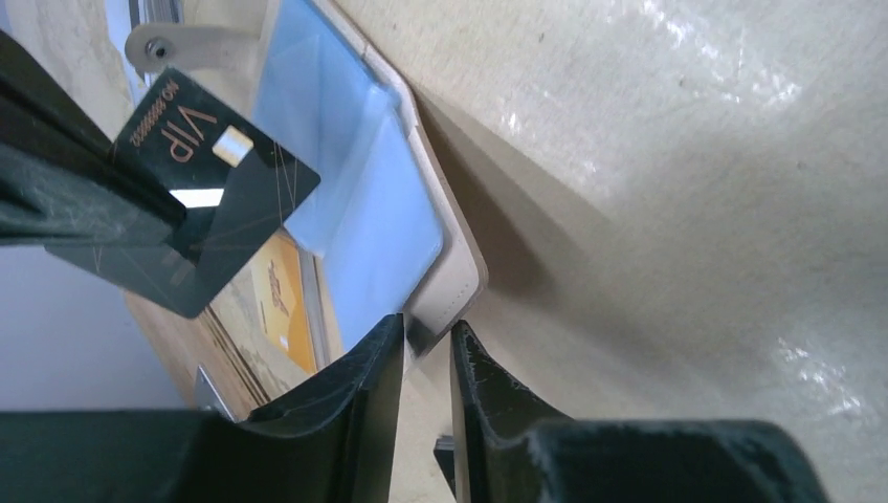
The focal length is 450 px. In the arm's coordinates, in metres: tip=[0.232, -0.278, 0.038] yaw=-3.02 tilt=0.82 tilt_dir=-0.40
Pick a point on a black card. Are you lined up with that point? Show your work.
Black card: at (226, 170)
Spot straight below the gripper: (426, 329)
Gap right in the image ≈ -0.060 m
Gap up in the image ≈ 0.048 m
Image right, in the arm's axes = (cos(yaw), sin(yaw)) = (cos(-3.02), sin(-3.02)) = (-0.993, -0.121)
Image up, in the arm's axes = (-sin(yaw), cos(yaw)) = (0.121, -0.993)
Move = gap right × image right + gap up × image up = -0.060 × (-0.993, -0.121) + 0.048 × (0.121, -0.993) = (0.065, -0.040) m
Goal = tip + move = (0.232, -0.278) + (0.065, -0.040) = (0.297, -0.318) m
Distance to move = √(0.065² + (-0.040)²) = 0.076 m
Lined up (within 0.02 m)? 0.076 ≥ 0.02, so no
